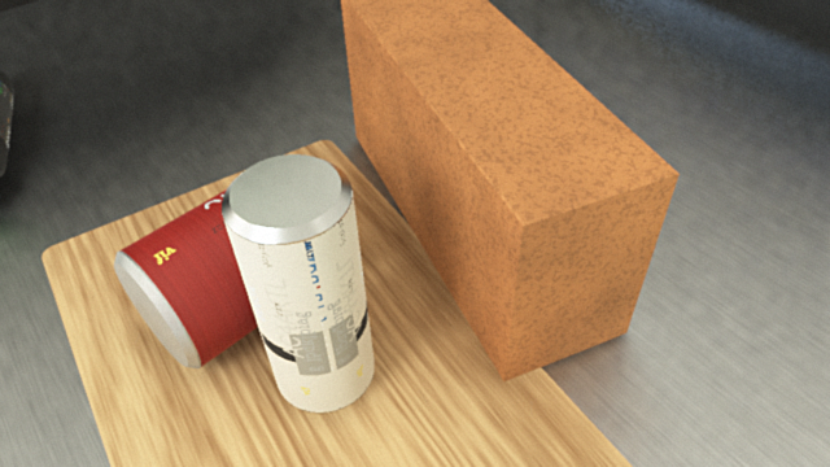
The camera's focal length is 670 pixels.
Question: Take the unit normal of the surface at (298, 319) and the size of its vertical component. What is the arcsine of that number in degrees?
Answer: 0°

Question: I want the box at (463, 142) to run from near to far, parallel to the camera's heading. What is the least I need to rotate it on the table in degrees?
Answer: 21°

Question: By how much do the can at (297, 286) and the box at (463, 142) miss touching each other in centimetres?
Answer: 5.9 cm

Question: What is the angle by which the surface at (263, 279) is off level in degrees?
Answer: 90°

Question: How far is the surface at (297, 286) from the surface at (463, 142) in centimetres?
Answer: 10.4 cm

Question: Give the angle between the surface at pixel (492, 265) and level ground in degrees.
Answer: 90°

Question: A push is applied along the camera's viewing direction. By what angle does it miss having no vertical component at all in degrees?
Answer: 45°

